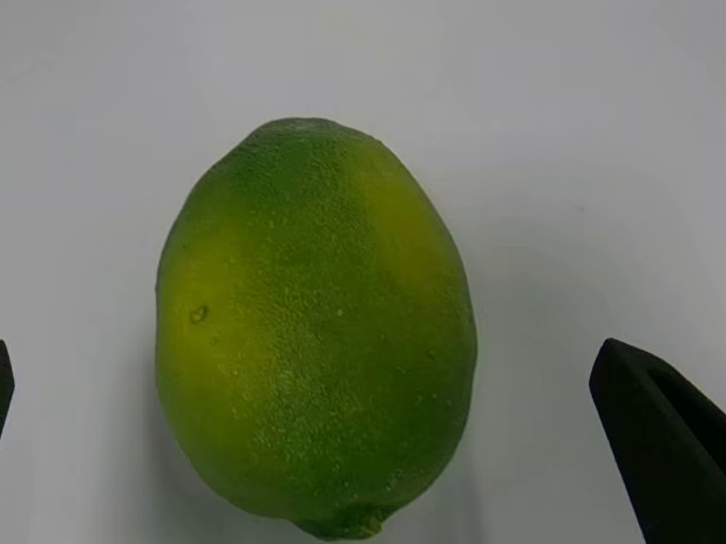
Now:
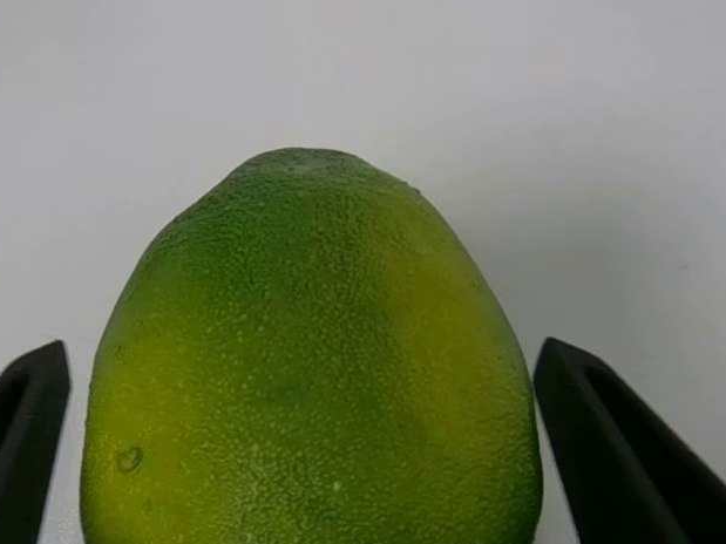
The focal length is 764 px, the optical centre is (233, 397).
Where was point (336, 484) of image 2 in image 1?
[339, 311]
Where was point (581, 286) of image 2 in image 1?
[508, 229]
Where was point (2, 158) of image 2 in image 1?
[53, 148]
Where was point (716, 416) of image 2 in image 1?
[613, 321]
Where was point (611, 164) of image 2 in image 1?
[527, 138]
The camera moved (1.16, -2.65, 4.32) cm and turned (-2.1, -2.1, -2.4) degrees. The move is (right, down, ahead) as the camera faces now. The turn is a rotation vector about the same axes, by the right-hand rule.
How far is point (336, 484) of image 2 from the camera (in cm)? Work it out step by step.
Same point in image 1: (339, 311)
Lens distortion: small
With the camera's turn undone = (339, 311) rotated by (2.1, 2.1, 2.4) degrees = (372, 287)
Shift in y = 287 − 484 = -197 px
Pixels from centre = 287 − 397 = -110 px
Depth = (focal length × move down − pixels from centre × move ahead) ÷ shift = (764 × (-2.65) − (-110) × 4.32) ÷ (-197) = (-2024.6 − (-475.2)) ÷ (-197) = -1549.4 ÷ (-197) = 7.9 cm
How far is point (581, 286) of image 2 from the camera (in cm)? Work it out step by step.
Same point in image 1: (508, 229)
Lens distortion: small
With the camera's turn undone = (508, 229) rotated by (2.1, 2.1, 2.4) degrees = (550, 209)
Shift in y = 209 − 286 = -77 px
Pixels from centre = 209 − 397 = -188 px
Depth = (focal length × move down − pixels from centre × move ahead) ÷ shift = (764 × (-2.65) − (-188) × 4.32) ÷ (-77) = (-2024.6 − (-812.16)) ÷ (-77) = -1212.44 ÷ (-77) = 15.7 cm
